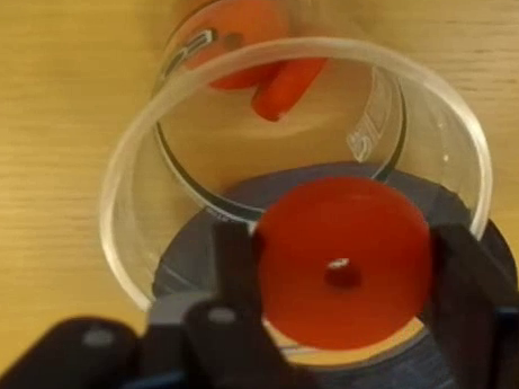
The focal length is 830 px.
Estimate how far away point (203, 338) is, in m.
0.120
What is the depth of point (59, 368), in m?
0.111
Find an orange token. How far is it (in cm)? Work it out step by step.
Pixel: (341, 233)
Edge pixels: (337, 179), (352, 348)
Apparent size = sqrt((352 - 337)^2 + (348 - 179)^2) = 170 px
Actual size: about 3.5 cm
Depth = focal length * actual size / apparent size = 830 * 3.5 / 170 = 17.1 cm
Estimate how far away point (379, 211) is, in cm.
16.0
